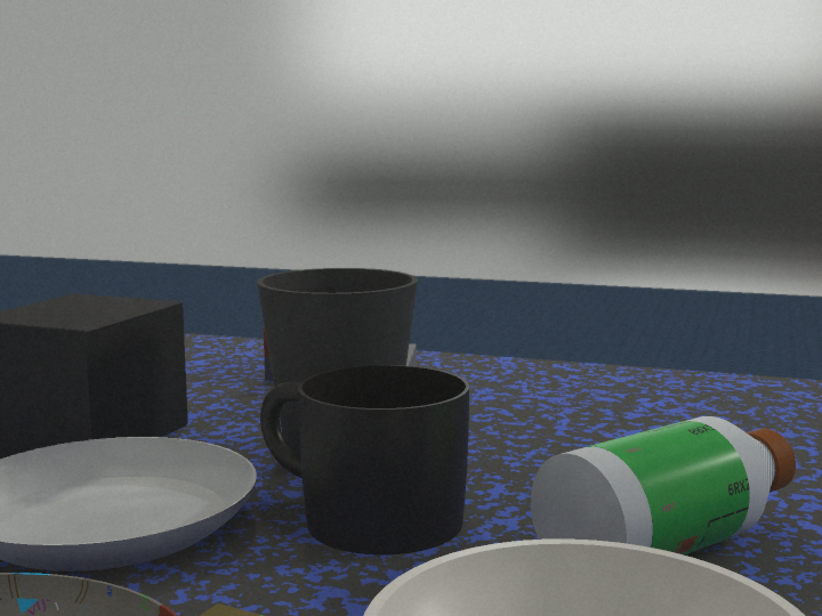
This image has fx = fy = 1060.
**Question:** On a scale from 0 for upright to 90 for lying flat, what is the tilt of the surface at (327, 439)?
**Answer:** 1 degree

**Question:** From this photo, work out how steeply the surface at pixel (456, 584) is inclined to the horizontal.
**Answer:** 56 degrees

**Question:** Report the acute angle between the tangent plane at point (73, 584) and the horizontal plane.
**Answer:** 79 degrees

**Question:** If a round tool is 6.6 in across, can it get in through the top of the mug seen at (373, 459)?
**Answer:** nope

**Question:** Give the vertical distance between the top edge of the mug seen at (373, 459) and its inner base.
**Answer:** 2.6 in

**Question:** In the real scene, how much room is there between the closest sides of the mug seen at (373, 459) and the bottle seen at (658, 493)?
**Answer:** 1.5 in

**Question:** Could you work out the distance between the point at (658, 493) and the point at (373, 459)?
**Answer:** 4.8 in

